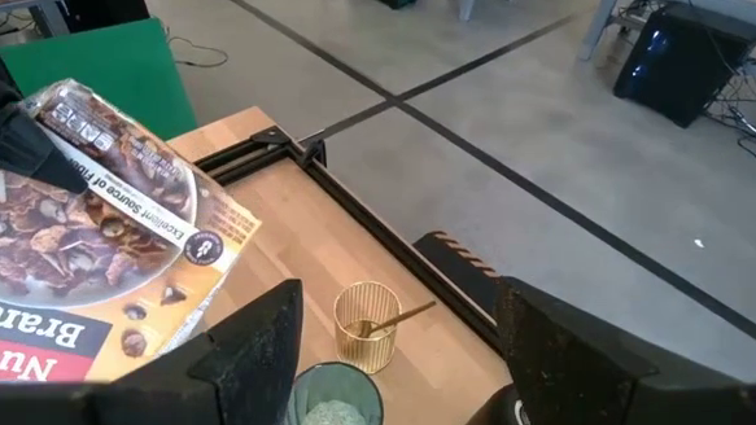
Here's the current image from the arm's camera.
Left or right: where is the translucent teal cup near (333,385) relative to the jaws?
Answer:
left
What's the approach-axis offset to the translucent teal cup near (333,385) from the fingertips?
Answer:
Something like 0.249 meters.
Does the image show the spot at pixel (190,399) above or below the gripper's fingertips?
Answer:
The spot at pixel (190,399) appears below the gripper's fingertips in the image.
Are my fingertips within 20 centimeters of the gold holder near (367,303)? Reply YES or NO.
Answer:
NO
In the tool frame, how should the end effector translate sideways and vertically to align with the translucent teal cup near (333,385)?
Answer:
Go 0.034 meters left and 0.244 meters down.
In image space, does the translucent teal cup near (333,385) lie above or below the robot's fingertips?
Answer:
The translucent teal cup near (333,385) appears below the robot's fingertips in the photo.
